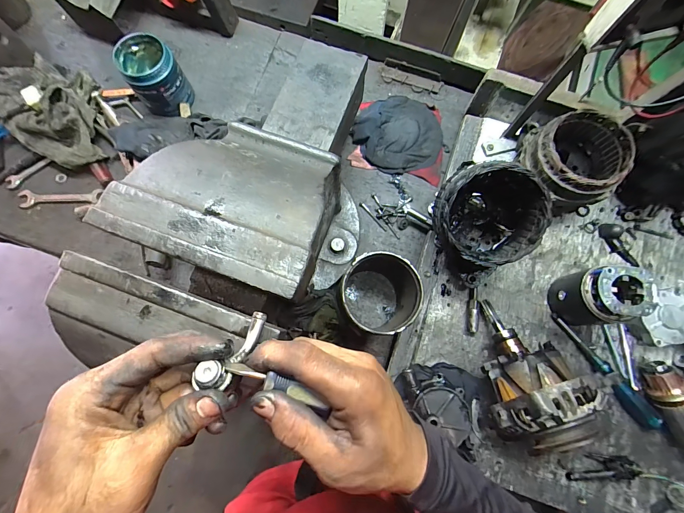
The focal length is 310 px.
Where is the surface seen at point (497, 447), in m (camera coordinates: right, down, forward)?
(0.229, 0.282, 0.455)

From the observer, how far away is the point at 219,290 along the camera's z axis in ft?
1.230

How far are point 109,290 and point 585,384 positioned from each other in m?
0.494

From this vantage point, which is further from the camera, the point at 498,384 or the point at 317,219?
the point at 498,384

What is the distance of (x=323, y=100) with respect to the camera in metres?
0.438

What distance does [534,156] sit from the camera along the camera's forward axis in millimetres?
447

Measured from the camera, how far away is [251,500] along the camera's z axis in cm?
41.6

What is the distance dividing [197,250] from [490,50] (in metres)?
0.820

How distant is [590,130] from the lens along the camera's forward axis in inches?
17.88

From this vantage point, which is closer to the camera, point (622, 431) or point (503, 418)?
point (503, 418)

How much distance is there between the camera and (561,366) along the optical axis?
0.380 metres

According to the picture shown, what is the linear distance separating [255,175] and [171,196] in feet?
0.260

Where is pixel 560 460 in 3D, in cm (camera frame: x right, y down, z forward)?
(31.8, 29.7, 44.8)

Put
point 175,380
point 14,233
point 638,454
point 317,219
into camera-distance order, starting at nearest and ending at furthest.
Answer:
point 175,380 → point 317,219 → point 638,454 → point 14,233

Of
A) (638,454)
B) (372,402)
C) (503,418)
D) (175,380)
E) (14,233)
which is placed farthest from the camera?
(14,233)

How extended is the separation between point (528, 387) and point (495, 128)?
0.444 meters

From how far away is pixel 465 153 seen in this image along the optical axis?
561 mm

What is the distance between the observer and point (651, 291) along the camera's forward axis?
38.5cm

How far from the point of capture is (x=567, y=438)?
353 millimetres

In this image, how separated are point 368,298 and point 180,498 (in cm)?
127.2

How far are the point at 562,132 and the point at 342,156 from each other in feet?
1.151

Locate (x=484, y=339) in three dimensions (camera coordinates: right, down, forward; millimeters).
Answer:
(224, 130, 486)

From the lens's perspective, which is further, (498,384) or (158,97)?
(158,97)
